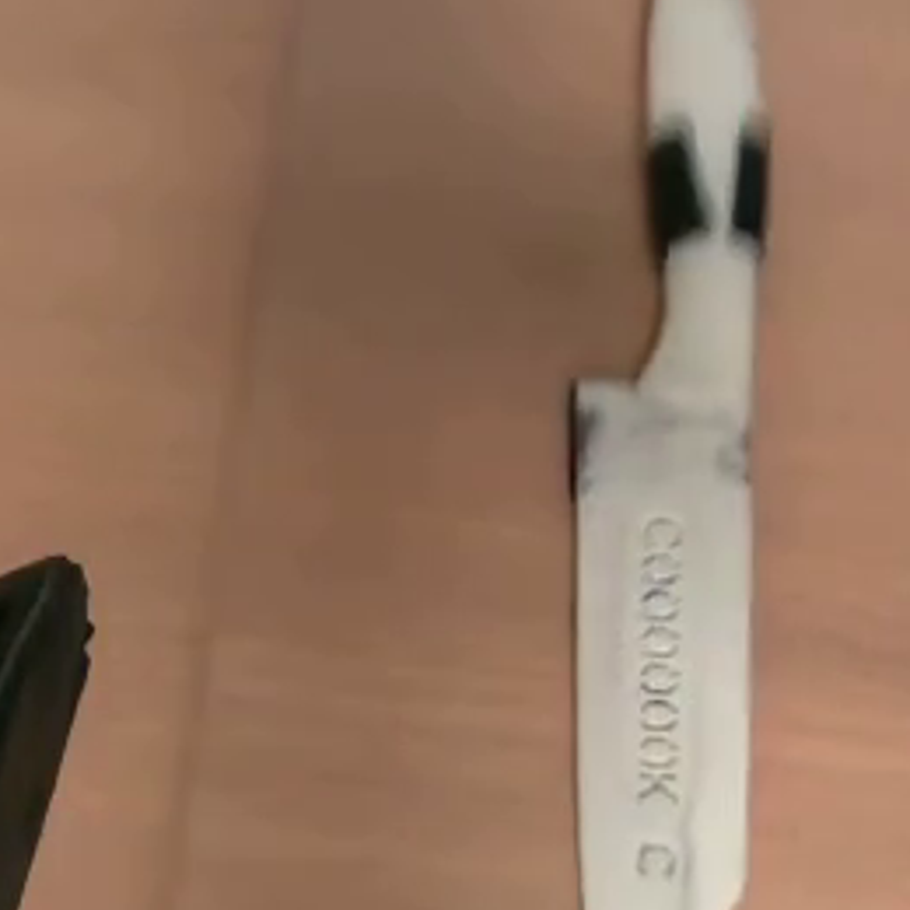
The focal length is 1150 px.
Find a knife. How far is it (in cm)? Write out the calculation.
Location: (659, 428)
Edge pixels: (579, 511), (751, 516)
Apparent size = √((751 - 579)² + (516 - 511)²) = 172 px
True size ≈ 4.6 cm
Distance from the camera = focal length · true size / apparent size = 1150 · 4.6 / 172 = 30.8 cm
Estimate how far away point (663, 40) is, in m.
0.323
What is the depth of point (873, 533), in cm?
30.5
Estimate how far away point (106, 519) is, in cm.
30.2
